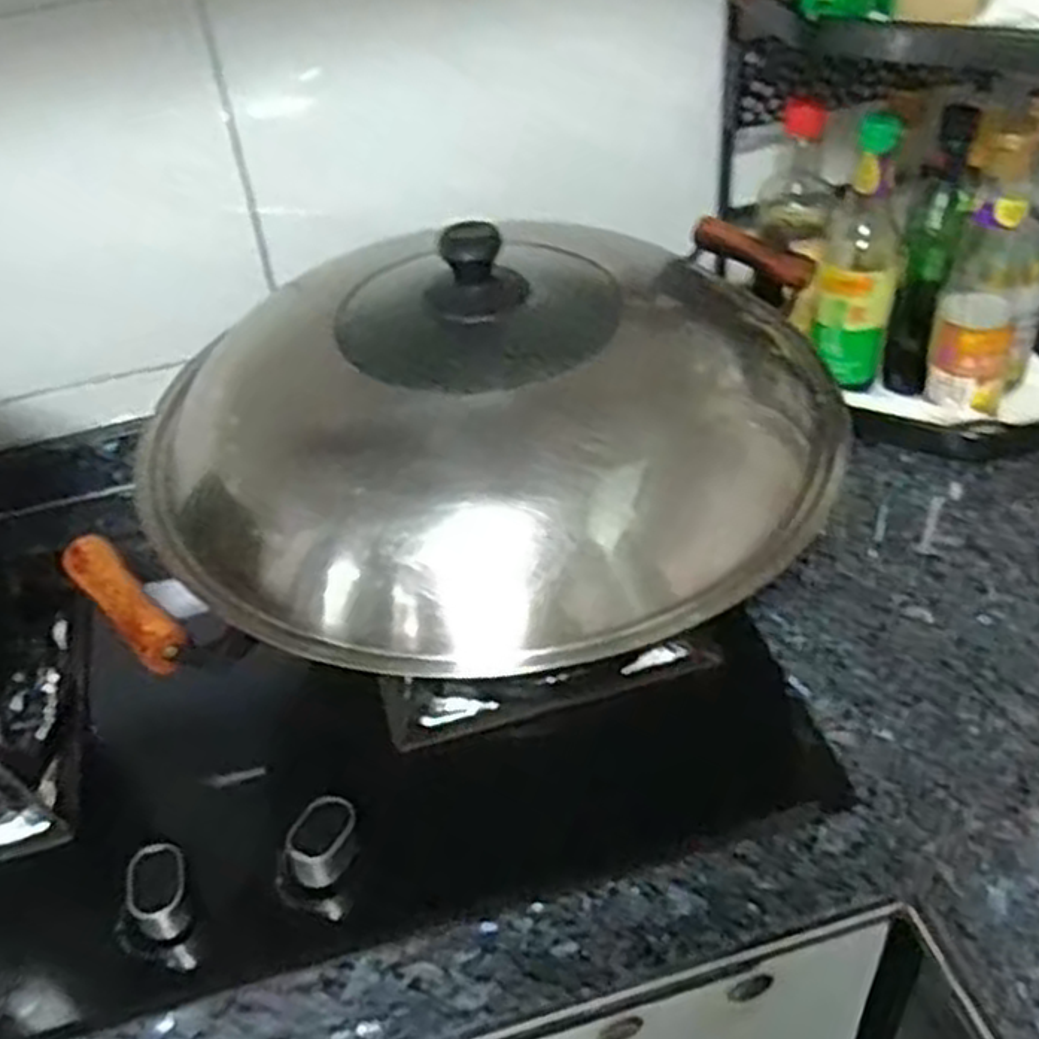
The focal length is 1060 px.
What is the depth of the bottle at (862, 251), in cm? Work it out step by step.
Edges: (889, 112), (836, 383)
Physical size ≈ 24.2 cm
Apparent size = √((889 − 836)² + (383 − 112)²) = 276 px
Depth = focal length × physical size ÷ apparent size = 1060 × 24.2 ÷ 276 = 92.9 cm
